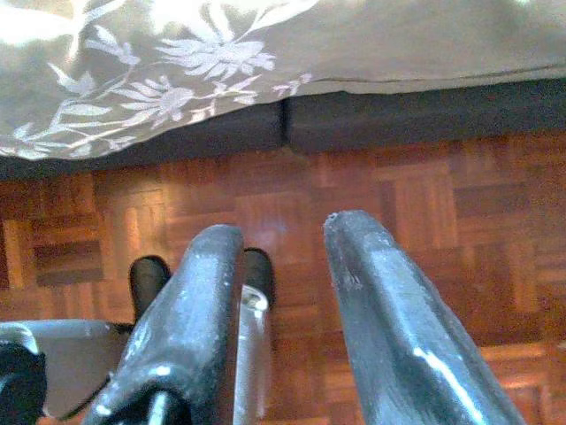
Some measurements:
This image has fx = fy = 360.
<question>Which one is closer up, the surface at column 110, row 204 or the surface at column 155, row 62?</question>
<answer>surface at column 155, row 62</answer>
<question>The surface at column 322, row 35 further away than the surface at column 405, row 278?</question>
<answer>Yep.</answer>
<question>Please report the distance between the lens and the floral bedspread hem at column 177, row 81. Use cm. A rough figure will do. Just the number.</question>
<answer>31</answer>
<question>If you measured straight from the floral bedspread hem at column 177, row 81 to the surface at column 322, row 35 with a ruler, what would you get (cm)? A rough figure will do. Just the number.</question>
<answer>13</answer>
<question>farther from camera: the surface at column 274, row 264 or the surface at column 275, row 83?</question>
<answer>surface at column 274, row 264</answer>
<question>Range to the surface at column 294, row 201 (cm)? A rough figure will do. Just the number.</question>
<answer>69</answer>
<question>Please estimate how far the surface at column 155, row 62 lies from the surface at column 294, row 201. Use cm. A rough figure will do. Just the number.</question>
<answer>44</answer>
